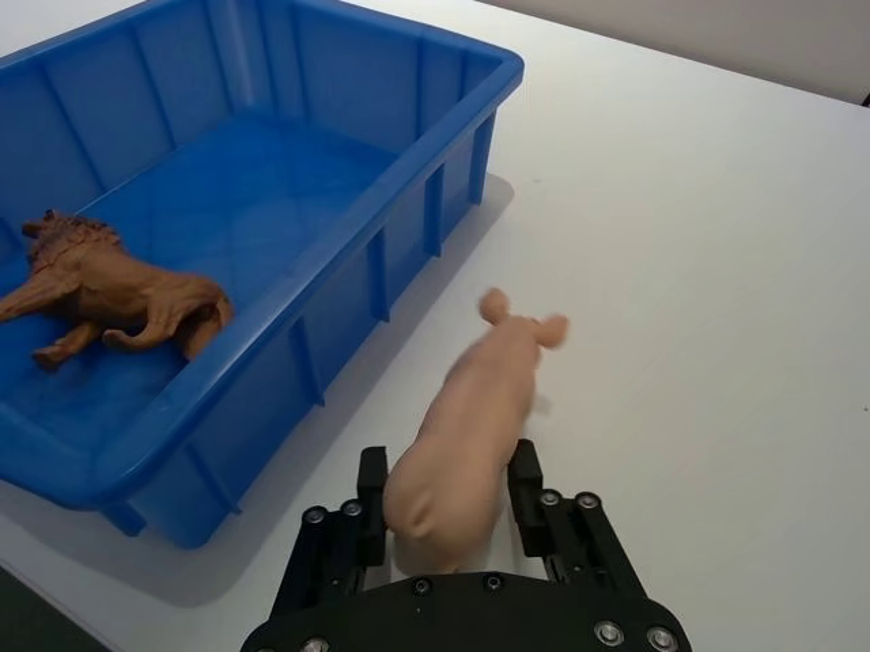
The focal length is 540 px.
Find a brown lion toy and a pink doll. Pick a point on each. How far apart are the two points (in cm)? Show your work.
Brown lion toy: pixel (117, 292), depth ≈ 19.4 cm
Pink doll: pixel (469, 408), depth ≈ 16.3 cm
Difference in the image plane ≈ 13.2 cm
Depth difference = 19.4 - 16.3 = 3.1 cm
Distance = √(difference in the image plane² + depth difference²) = √(13.2² + 3.1²) = 13.6 cm
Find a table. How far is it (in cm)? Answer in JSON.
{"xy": [707, 272], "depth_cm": 26.3}
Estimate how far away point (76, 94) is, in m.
0.23
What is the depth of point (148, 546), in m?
0.17
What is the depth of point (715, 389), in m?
0.22
